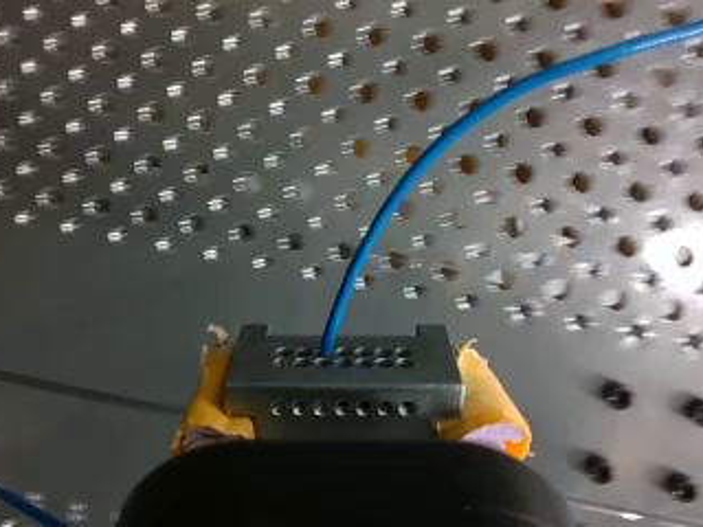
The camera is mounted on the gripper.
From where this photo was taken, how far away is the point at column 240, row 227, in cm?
Somewhere near 25.7 centimetres.
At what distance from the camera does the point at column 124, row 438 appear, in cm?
It's 27.6 centimetres away.
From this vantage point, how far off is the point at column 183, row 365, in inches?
That's 10.6 inches.
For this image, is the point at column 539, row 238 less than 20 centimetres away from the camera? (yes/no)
no
